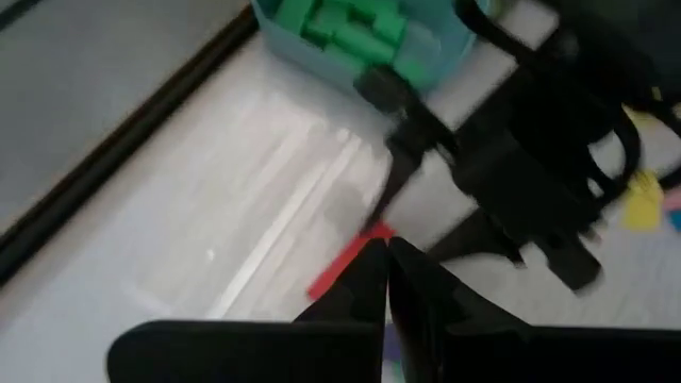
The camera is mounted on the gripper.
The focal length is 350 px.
- In this picture, how far from the camera is the point at column 77, row 188? Answer in cm. Number only.
= 28.9
- Give me the depth of the point at column 429, row 227. Answer in cm. Number only.
= 33.5
- what is distance of the point at column 212, row 175 to the camera
Answer in cm. Number only.
= 32.3
- Depth estimate for the point at column 34, row 83, please. Answer in cm. Number only.
= 33.4
- At what distance from the camera does the point at column 121, row 50 appear? Answer in cm. Number only.
= 35.2
- Find the depth of the point at column 46, row 95. Answer in cm. Number only.
= 33.0
- Estimate the camera's range to the point at column 179, row 183. Answer in cm. Number only.
= 31.6
